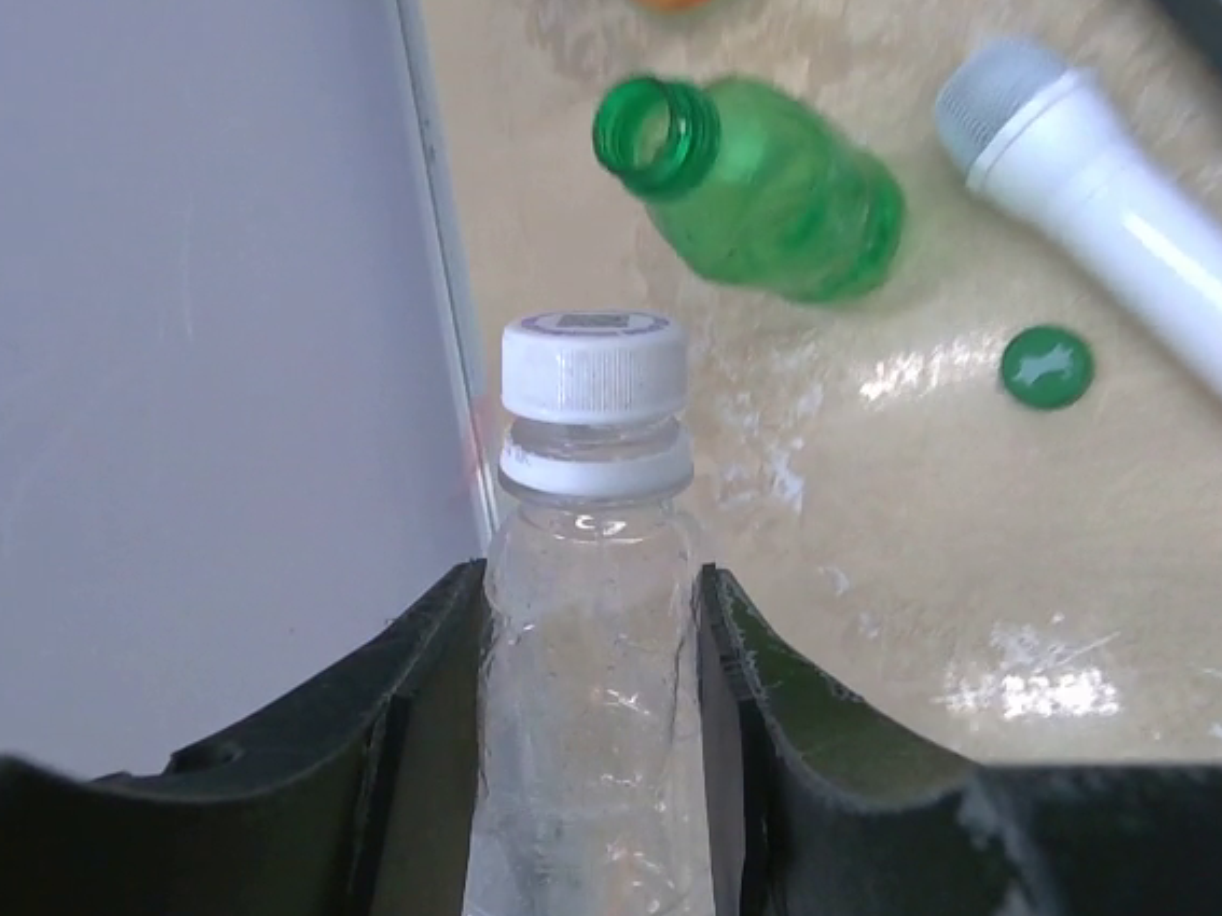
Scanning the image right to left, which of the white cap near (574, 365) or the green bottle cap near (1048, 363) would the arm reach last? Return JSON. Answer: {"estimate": "the white cap"}
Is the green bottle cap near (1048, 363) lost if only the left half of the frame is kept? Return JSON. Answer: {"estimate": "yes"}
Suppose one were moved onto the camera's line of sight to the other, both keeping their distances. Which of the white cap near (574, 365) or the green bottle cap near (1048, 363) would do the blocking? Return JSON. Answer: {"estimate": "the white cap"}
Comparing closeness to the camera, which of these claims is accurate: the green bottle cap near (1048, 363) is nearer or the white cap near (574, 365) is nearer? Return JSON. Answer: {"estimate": "the white cap is nearer"}
